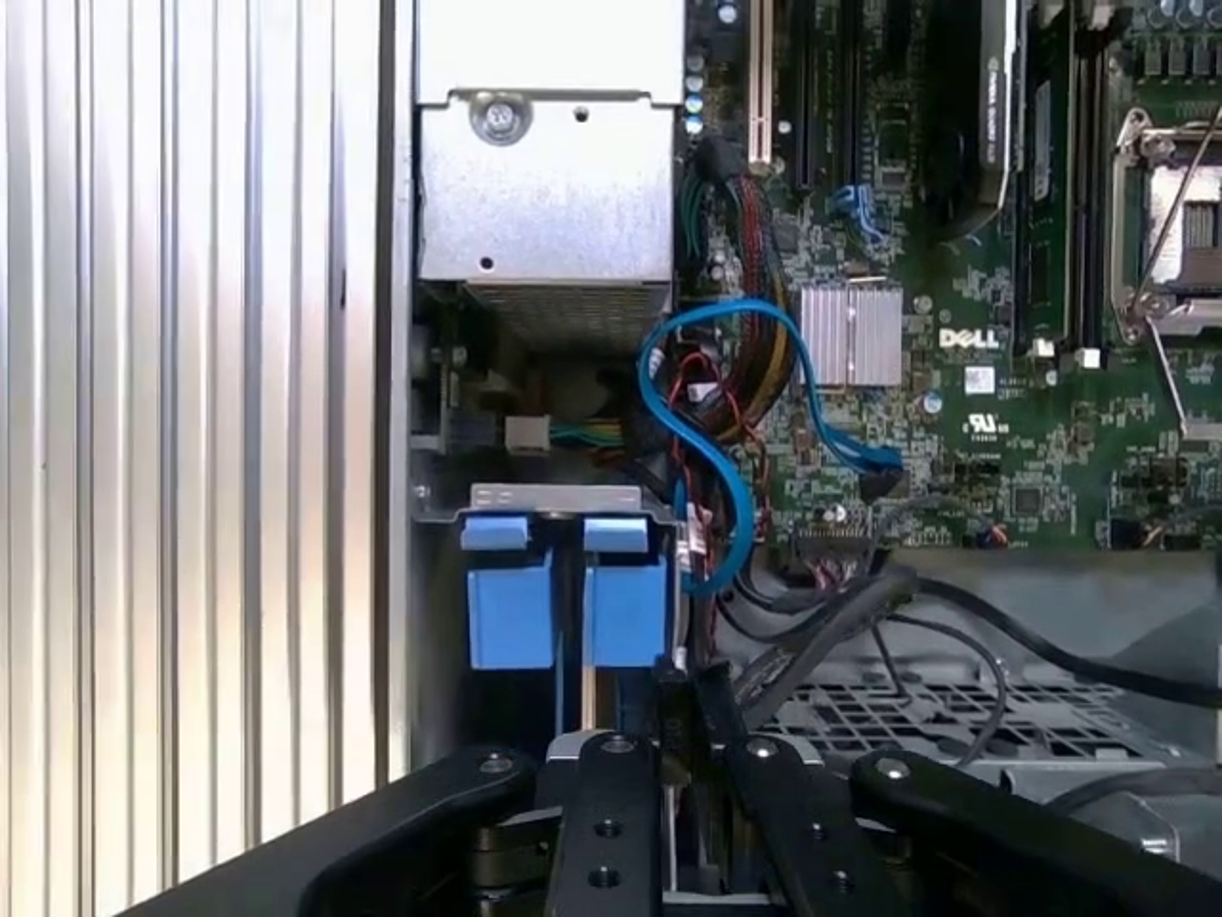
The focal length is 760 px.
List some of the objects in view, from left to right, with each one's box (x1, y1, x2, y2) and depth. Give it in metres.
- silver metal power supply: [416, 0, 684, 352]; 0.184 m
- multicolored wire bundle: [550, 418, 624, 449]; 0.270 m
- black cable: [615, 458, 672, 502]; 0.286 m
- black cable: [716, 596, 821, 646]; 0.340 m
- black cable: [733, 546, 831, 617]; 0.328 m
- green computer motherboard: [762, 0, 1222, 548]; 0.332 m
- silver heatsink: [798, 285, 903, 388]; 0.324 m
- black cable: [888, 615, 1008, 768]; 0.254 m
- black cable: [916, 577, 1222, 709]; 0.298 m
- black graphics card: [922, 0, 1023, 241]; 0.268 m
- black cable: [1046, 766, 1222, 816]; 0.219 m

